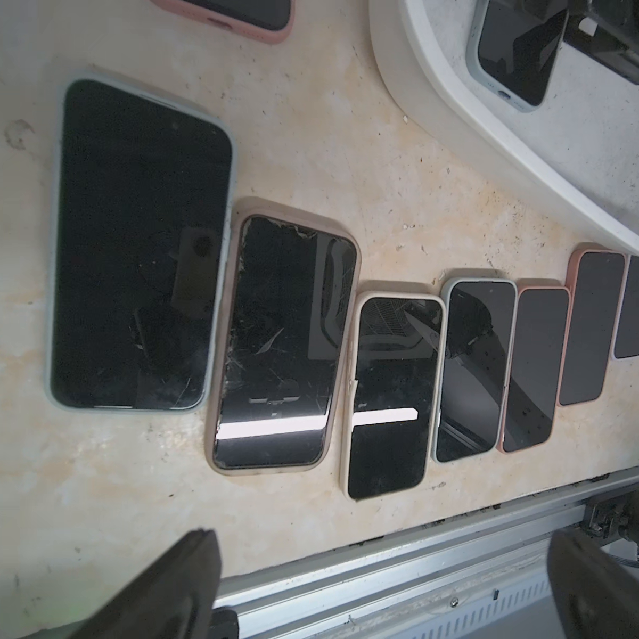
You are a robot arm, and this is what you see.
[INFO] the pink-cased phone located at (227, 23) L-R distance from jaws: Left 0.07 m
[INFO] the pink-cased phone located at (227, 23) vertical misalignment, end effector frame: Up 0.14 m
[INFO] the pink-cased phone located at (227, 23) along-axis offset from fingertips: 0.17 m
